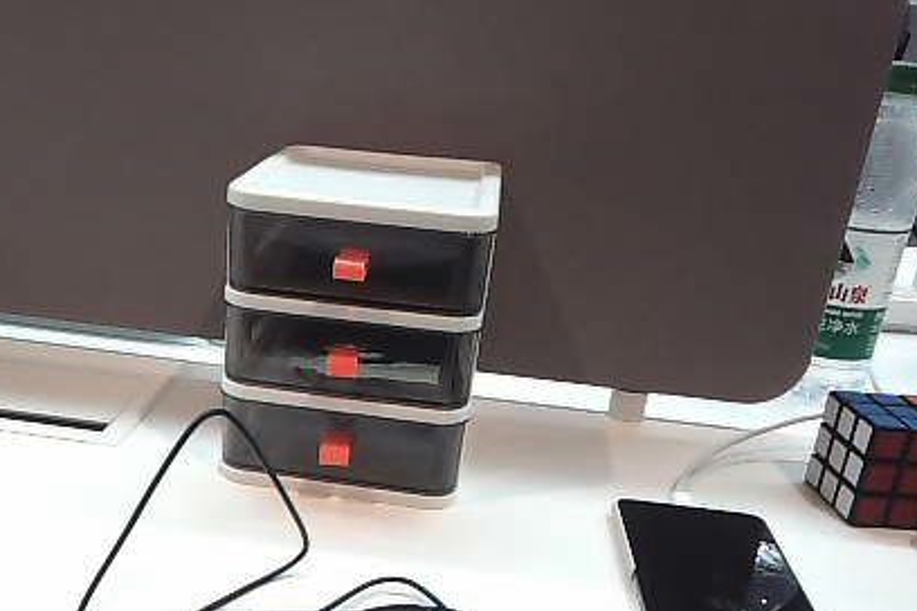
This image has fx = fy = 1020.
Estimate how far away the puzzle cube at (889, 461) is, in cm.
55.3
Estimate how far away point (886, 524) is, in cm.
54.8
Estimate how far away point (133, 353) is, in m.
0.726
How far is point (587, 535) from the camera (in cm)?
52.2
